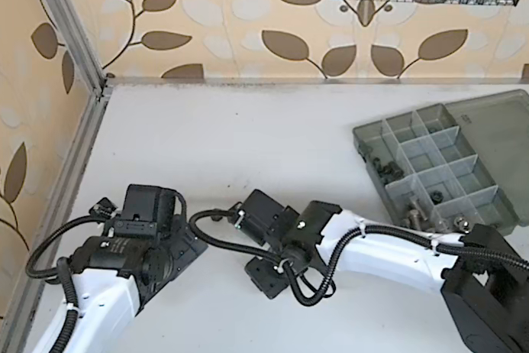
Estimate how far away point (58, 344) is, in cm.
47.6
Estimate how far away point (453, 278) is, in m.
0.57
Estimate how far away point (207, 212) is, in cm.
81.0
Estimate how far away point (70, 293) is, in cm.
52.7
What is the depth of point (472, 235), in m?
0.59
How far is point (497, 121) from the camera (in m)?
1.15
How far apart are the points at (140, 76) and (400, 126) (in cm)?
60.1
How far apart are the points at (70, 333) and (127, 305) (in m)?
0.07
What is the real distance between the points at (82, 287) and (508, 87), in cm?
94.7
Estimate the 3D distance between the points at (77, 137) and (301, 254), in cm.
73.0
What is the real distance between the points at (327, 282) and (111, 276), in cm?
22.8
